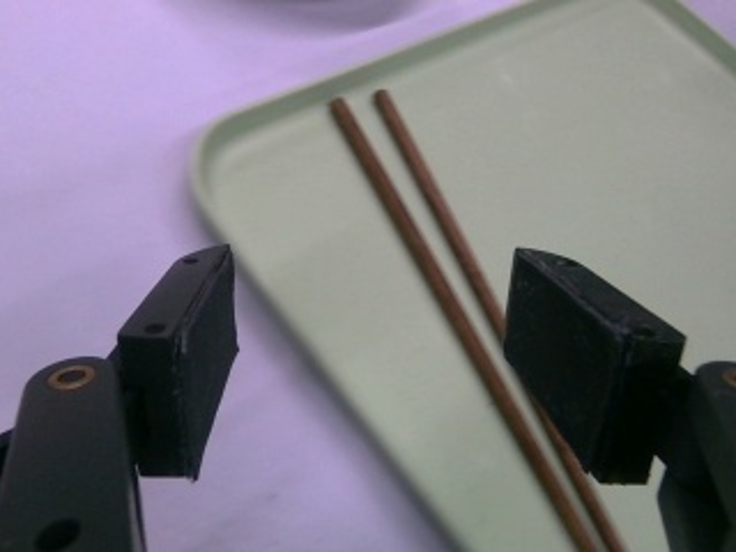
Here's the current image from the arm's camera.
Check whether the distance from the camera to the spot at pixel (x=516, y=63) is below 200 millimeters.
No

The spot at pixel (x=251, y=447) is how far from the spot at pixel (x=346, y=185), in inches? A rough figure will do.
Approx. 4 inches

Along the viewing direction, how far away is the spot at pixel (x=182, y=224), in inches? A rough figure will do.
Approx. 7 inches

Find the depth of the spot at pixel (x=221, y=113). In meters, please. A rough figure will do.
Approx. 0.20 meters

